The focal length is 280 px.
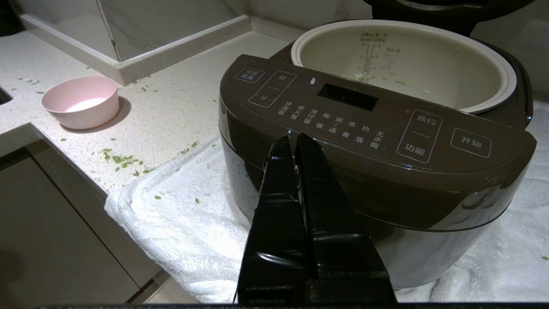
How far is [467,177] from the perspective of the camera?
0.160m

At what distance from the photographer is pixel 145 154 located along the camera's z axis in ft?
1.483

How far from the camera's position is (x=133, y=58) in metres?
0.603

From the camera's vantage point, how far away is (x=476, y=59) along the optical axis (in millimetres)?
340

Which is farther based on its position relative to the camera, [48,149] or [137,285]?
[137,285]

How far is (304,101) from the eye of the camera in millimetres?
209

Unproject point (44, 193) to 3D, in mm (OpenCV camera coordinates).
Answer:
(-495, 84, 598)

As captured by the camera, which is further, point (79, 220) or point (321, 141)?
point (79, 220)

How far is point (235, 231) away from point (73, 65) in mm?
619

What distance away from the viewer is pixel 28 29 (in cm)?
78.8

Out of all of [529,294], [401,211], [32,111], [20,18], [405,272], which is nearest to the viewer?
[401,211]

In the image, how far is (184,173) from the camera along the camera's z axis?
41.4 centimetres

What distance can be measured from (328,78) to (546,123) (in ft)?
1.589

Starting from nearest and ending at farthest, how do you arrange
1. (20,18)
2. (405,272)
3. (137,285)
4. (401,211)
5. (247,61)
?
1. (401,211)
2. (405,272)
3. (247,61)
4. (20,18)
5. (137,285)

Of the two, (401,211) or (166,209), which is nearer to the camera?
(401,211)

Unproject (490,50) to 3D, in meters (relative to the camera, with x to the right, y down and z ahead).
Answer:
(0.251, -0.121, 0.327)

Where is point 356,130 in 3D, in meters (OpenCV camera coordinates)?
(0.054, -0.016, 0.186)

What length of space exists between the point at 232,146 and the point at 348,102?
0.096 meters

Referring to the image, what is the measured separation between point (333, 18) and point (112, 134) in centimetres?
55.9

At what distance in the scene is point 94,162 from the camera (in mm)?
438

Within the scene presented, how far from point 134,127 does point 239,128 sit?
1.204 ft

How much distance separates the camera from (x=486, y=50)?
329 millimetres

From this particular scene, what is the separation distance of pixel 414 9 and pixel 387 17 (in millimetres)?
39
